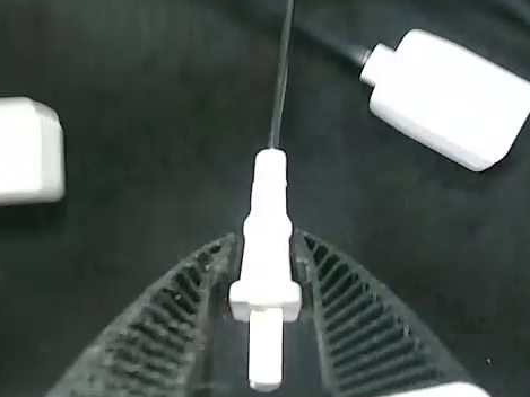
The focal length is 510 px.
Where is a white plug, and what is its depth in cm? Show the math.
Location: (445, 96)
Opposite edges: (369, 56), (517, 135)
Apparent span = sqrt((517 - 369)^2 + (135 - 56)^2) = 168 px
Actual span: about 5.7 cm
Depth = focal length * actual span / apparent span = 510 * 5.7 / 168 = 17.3 cm
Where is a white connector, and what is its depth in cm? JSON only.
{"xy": [265, 299], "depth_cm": 11.6}
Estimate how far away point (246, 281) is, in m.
0.117
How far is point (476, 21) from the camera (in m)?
0.195
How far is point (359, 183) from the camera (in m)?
0.187
